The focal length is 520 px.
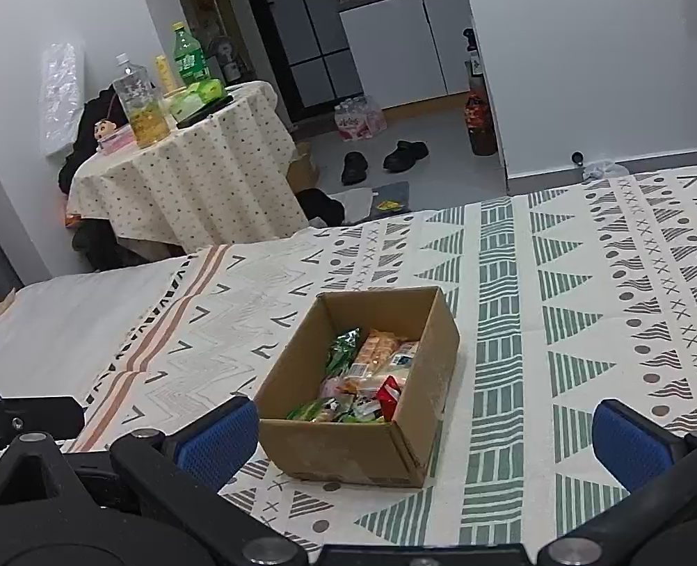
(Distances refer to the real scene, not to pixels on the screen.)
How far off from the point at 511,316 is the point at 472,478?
0.24m

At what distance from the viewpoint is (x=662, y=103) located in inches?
57.58

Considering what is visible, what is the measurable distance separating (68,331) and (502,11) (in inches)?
60.39

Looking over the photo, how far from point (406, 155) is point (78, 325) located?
5.460ft

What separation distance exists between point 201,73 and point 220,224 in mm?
415

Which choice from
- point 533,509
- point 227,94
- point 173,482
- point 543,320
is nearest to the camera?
point 173,482

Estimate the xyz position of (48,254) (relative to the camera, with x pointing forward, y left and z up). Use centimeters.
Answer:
(174.7, 115.8, 10.1)

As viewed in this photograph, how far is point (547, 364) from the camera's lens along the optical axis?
0.53 metres

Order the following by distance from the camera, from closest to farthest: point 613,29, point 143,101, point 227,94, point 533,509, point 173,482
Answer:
point 173,482, point 533,509, point 143,101, point 227,94, point 613,29

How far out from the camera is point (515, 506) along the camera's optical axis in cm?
40.3

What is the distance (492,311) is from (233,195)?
0.76m

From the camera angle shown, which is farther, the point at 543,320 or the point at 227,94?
the point at 227,94

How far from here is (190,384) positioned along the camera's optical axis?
28.85 inches

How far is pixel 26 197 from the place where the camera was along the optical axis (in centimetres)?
165.9

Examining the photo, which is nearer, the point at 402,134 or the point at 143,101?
the point at 143,101

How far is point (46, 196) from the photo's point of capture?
5.720 ft

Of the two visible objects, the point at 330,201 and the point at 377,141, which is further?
the point at 377,141

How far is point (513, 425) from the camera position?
477mm

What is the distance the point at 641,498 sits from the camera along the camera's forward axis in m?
0.06

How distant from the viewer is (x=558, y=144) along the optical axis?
1.68 meters

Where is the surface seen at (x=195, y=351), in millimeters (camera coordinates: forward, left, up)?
(809, 249, -109)

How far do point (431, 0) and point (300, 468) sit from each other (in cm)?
270.6

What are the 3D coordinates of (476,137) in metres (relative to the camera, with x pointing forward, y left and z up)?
(2.126, -0.539, 0.630)
